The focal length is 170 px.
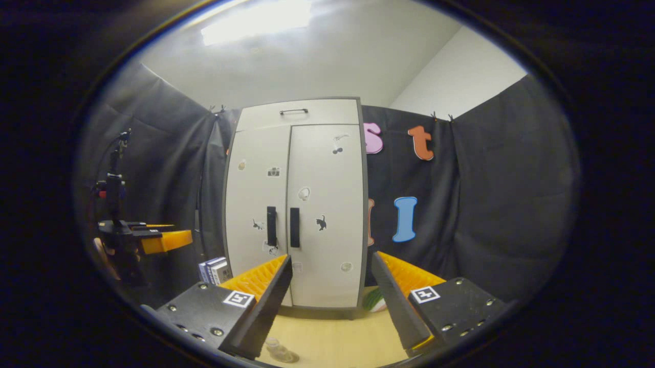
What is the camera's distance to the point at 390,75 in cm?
166.5

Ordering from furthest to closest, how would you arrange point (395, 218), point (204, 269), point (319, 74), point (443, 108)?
1. point (319, 74)
2. point (443, 108)
3. point (395, 218)
4. point (204, 269)

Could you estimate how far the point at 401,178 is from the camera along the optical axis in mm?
924

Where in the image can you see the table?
(332, 340)

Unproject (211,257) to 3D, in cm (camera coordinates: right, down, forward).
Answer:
(-75.4, 51.1, 76.8)

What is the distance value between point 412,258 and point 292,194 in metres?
0.895

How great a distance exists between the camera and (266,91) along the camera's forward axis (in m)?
1.879

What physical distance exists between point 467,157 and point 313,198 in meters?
1.130

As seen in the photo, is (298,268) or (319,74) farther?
(319,74)

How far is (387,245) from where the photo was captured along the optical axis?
89.4 centimetres

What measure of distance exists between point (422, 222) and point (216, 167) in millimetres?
1384

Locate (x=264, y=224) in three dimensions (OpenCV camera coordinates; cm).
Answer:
(-22.1, 14.3, 52.7)

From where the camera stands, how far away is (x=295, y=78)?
1.712 meters

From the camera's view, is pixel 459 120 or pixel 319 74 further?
pixel 319 74

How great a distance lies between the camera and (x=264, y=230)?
52.5 centimetres

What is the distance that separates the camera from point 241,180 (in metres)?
0.549

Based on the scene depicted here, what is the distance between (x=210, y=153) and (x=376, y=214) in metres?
1.149

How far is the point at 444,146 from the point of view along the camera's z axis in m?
0.958
